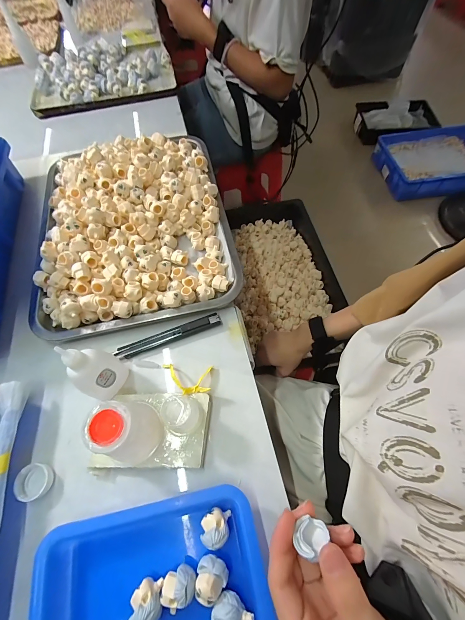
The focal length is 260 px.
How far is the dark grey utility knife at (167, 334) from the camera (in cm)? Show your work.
Edge pixels: (114, 356), (220, 318)
Physical size parallel to the image plane ≈ 13.3 cm
Size in pixels = √((220 − 114)² + (356 − 318)²) = 113 px
Distance = focal length × physical size ÷ size in pixels = 260 × 13.3 ÷ 113 = 30.6 cm
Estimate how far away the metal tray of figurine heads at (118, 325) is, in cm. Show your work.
Edge pixels: (31, 288), (242, 288)
Physical size parallel to the image plane ≈ 29.5 cm
Size in pixels = 242 − 31 = 211 px
Distance = focal length × physical size ÷ size in pixels = 260 × 29.5 ÷ 211 = 36.4 cm
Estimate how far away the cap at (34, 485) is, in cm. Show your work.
Edge pixels: (13, 483), (53, 483)
Physical size parallel to the image plane ≈ 3.8 cm
Size in pixels = 53 − 13 = 40 px
Distance = focal length × physical size ÷ size in pixels = 260 × 3.8 ÷ 40 = 24.7 cm
